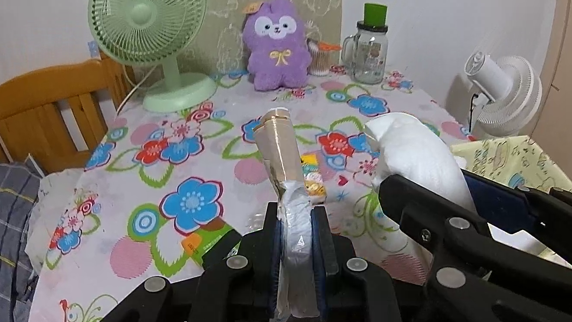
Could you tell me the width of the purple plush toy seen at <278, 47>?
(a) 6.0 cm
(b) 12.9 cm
b

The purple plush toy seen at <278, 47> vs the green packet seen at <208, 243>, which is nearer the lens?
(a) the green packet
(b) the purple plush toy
a

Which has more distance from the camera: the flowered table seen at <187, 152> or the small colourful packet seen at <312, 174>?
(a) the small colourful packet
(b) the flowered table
b

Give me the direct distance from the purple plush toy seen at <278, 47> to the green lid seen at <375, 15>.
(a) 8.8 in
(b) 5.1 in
a

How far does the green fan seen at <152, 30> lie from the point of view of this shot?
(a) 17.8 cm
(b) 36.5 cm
b

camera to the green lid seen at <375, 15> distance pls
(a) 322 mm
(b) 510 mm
b

